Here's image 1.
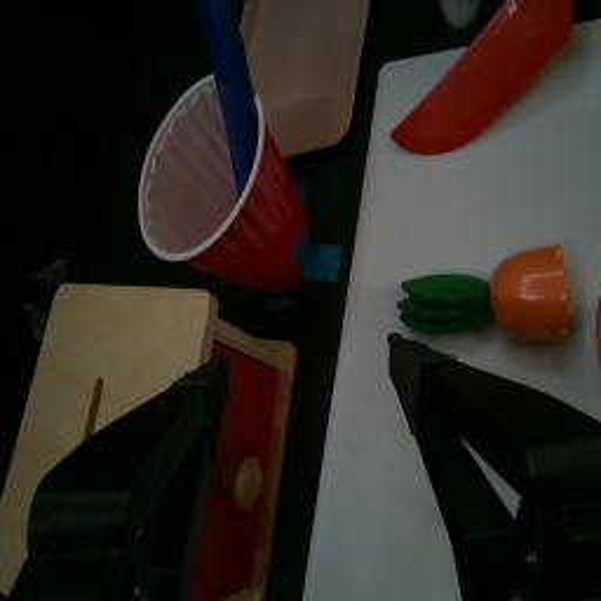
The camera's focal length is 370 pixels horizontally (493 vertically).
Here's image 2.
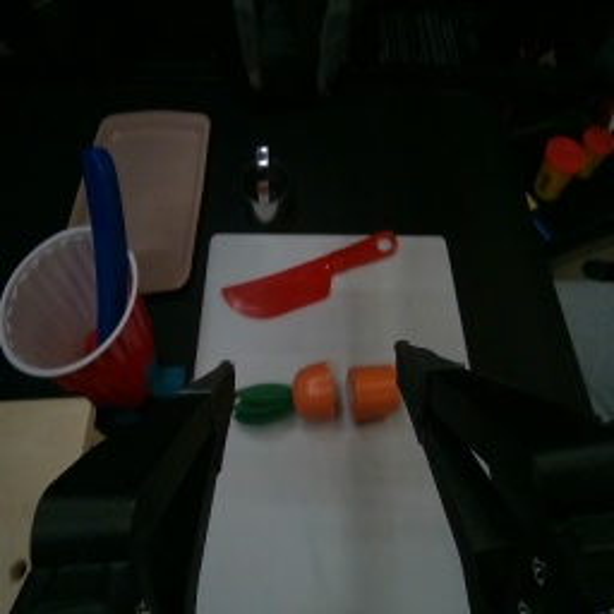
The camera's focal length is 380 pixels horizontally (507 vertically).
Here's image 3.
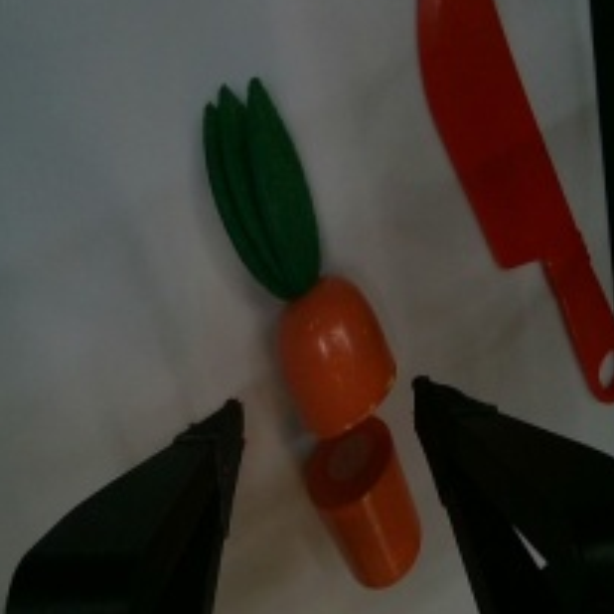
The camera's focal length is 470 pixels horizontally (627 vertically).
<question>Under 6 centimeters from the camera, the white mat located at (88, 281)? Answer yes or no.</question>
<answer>no</answer>
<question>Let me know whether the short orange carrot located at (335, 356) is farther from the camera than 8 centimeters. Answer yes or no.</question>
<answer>yes</answer>
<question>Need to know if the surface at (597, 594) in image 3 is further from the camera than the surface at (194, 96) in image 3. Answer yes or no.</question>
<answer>no</answer>
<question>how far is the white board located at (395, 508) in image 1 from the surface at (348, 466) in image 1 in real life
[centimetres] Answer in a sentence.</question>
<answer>I'd say 3.4 centimeters.</answer>
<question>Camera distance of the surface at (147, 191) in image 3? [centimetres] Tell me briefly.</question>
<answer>About 15.0 centimeters.</answer>
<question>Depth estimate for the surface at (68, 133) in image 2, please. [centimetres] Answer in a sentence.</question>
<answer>I'd estimate 46.3 centimeters.</answer>
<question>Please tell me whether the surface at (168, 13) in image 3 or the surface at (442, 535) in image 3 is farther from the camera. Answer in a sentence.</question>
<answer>The farther one is the surface at (442, 535) in image 3.</answer>
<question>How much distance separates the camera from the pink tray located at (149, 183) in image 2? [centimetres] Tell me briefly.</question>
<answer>Close to 43.1 centimeters.</answer>
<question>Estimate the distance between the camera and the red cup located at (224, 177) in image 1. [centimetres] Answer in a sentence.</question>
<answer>Its depth is about 27.3 centimeters.</answer>
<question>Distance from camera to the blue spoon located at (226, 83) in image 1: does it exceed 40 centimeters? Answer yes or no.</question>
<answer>no</answer>
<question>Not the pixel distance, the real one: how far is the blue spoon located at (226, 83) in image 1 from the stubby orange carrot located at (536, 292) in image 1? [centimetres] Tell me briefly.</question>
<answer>Best guess: 17.8 centimeters.</answer>
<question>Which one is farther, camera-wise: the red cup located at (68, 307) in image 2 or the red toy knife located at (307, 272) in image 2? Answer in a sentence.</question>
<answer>The red toy knife is deeper.</answer>
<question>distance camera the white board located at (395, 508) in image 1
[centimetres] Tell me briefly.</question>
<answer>21.8 centimeters or so.</answer>
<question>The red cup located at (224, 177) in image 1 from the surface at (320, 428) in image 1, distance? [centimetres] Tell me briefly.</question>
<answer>15.3 centimeters or so.</answer>
